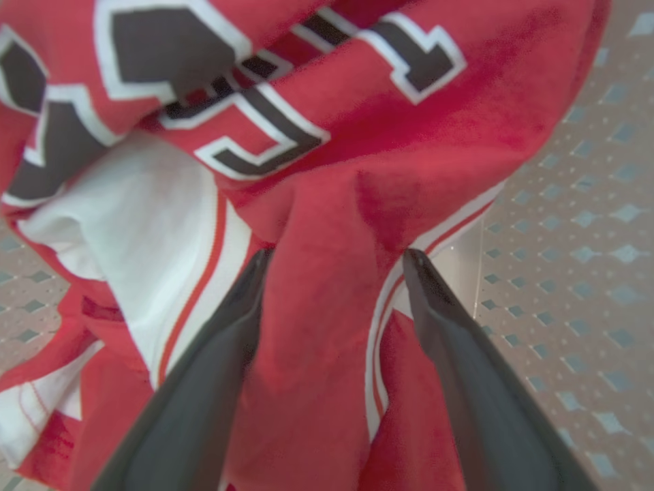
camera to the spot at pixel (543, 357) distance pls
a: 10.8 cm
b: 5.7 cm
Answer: a
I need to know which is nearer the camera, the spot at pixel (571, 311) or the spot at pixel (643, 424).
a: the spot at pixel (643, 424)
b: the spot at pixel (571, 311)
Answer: a
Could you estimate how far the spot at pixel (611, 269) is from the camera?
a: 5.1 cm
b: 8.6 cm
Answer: b
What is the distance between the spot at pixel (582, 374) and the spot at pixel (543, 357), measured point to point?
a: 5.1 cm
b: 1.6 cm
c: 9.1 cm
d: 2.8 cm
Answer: b
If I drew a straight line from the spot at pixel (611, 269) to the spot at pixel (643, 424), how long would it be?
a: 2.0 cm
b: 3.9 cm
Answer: b
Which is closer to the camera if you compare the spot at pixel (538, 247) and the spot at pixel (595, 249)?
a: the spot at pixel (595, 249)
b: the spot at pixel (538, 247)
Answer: a
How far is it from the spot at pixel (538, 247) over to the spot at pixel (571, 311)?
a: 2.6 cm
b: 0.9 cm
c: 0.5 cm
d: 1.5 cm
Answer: a
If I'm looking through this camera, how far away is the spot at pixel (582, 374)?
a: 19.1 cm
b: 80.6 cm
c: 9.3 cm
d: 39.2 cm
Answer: c
